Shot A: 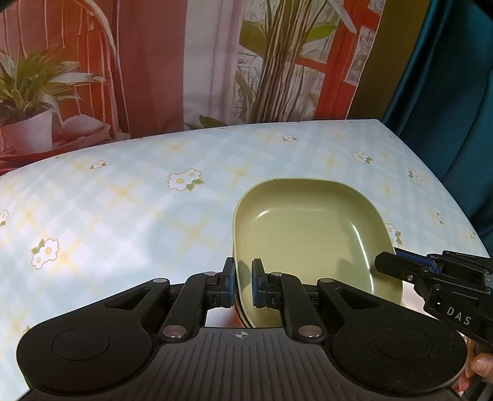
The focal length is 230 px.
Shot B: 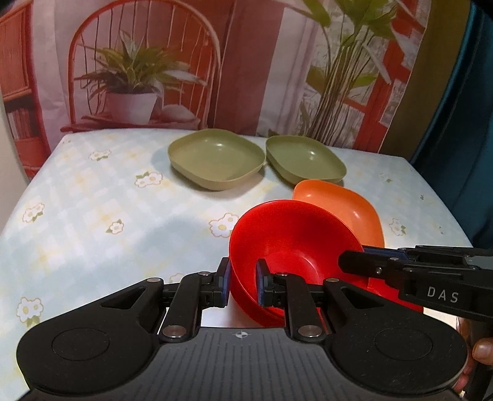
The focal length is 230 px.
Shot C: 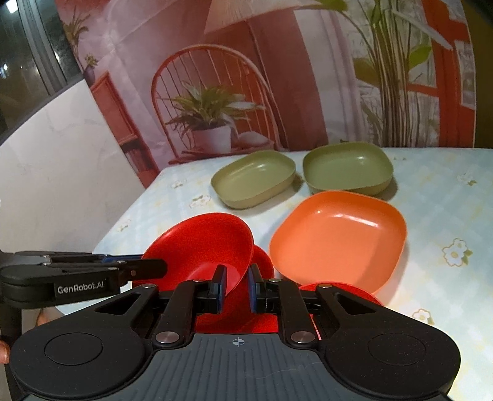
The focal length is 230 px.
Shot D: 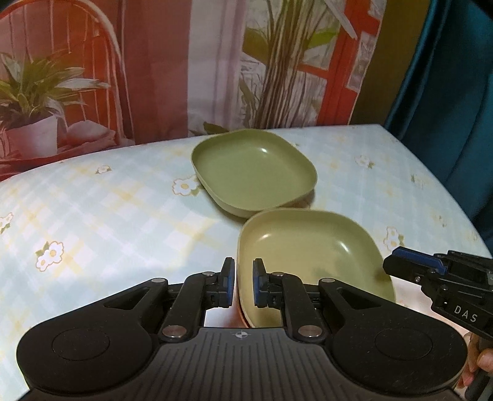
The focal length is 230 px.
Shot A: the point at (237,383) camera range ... 1.6 inches
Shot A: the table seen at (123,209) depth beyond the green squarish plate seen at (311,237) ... 1.4 inches
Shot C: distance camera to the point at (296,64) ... 16.5 inches
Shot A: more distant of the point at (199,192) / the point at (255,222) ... The point at (199,192)
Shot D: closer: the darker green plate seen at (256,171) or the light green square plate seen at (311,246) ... The light green square plate
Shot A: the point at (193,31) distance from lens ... 10.7 inches
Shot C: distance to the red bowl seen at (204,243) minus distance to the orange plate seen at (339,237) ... -2.0 inches
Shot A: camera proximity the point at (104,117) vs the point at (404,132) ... The point at (104,117)
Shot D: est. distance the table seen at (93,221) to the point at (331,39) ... 18.9 inches
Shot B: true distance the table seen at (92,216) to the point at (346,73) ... 22.7 inches
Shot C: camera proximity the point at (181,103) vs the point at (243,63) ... The point at (243,63)
